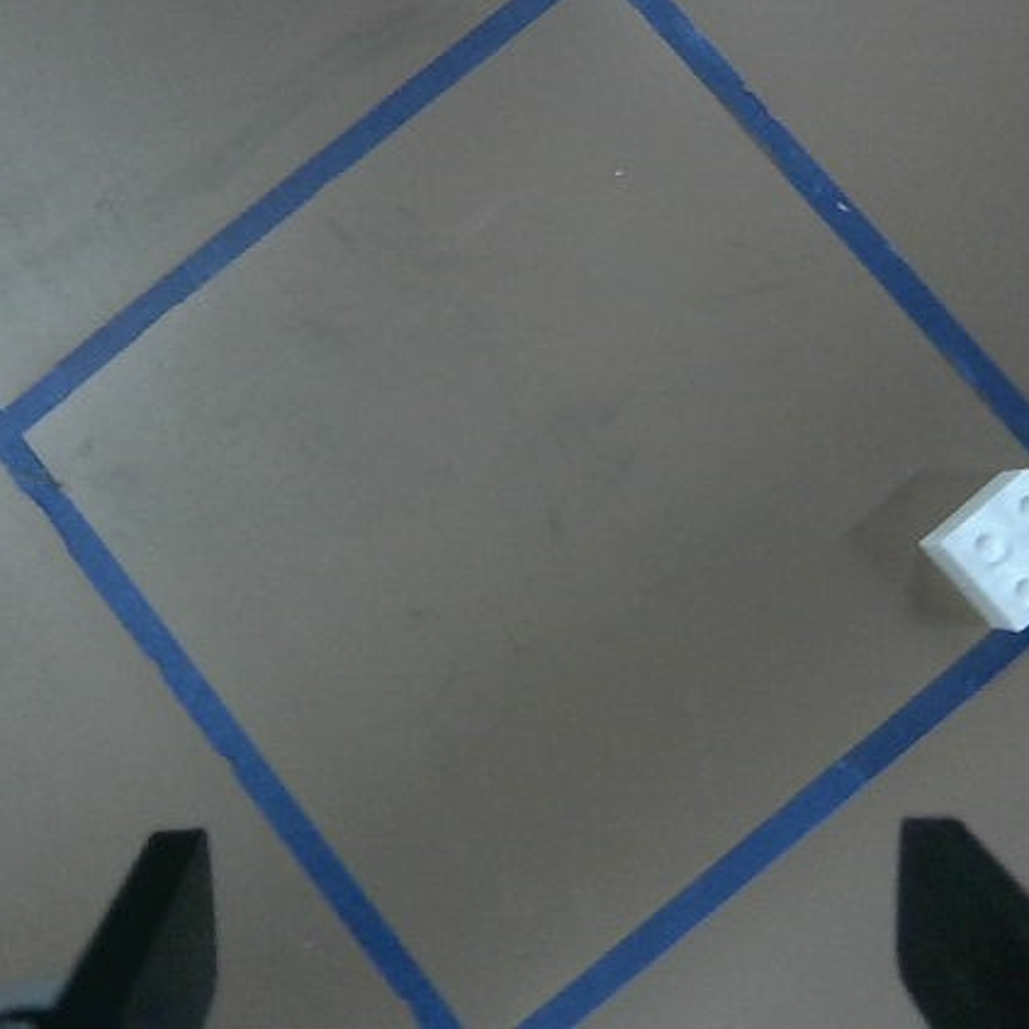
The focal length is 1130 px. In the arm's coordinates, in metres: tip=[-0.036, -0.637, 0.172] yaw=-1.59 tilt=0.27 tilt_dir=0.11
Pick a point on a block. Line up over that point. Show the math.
Block: pixel (1013, 548)
Spot straight below the gripper: (532, 735)
Offset right in the picture ≈ 0.132 m
Offset up in the picture ≈ 0.049 m
Picture right, in the arm's axes = (cos(yaw), sin(yaw)) = (cos(-1.59), sin(-1.59)) = (-0.019, -1.000)
Picture up, in the arm's axes = (-sin(yaw), cos(yaw)) = (1.000, -0.019)
Move = offset right * picture right + offset up * picture up = 0.132 * (-0.019, -1.000) + 0.049 * (1.000, -0.019) = (0.046, -0.133) m
New position = tip + move = (-0.036, -0.637) + (0.046, -0.133) = (0.010, -0.770) m
Distance to move = sqrt(0.046^2 + (-0.133)^2) = 0.141 m
Lined up to begin with (within 0.02 m)? 0.141 >= 0.02, so no
